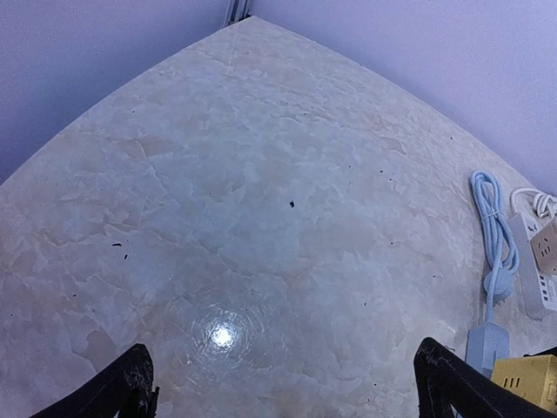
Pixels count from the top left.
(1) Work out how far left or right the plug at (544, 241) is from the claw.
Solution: right: 35.4 centimeters
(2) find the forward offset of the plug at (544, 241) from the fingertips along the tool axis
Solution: ~18.9 centimeters
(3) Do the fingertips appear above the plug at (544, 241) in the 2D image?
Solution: no
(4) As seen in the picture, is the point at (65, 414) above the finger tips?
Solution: no
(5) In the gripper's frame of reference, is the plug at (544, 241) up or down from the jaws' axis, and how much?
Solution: down: 8.5 centimeters
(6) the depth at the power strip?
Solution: ~29.4 centimeters
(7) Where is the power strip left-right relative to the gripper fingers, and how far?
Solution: right: 33.8 centimeters
